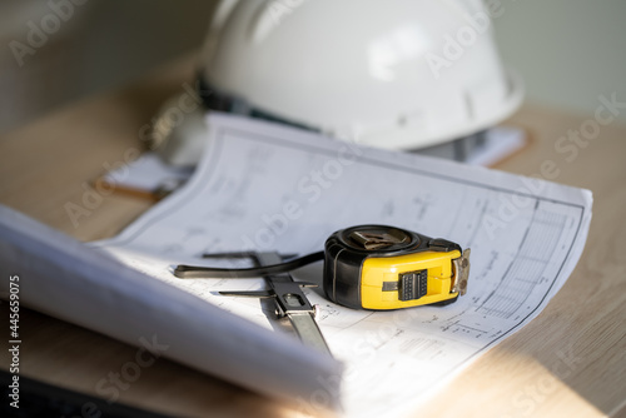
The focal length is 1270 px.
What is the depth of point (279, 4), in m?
0.83
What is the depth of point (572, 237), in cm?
68.7
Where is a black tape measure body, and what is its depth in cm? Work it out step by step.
Position in the image: (359, 250)
Edges: (324, 274), (455, 243)
Size in the image = √((455 − 324)² + (274 − 243)²) = 135 px
True size ≈ 6.8 cm
Depth = focal length × true size ÷ size in the image = 1270 × 6.8 ÷ 135 = 64.0 cm
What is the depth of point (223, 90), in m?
0.85
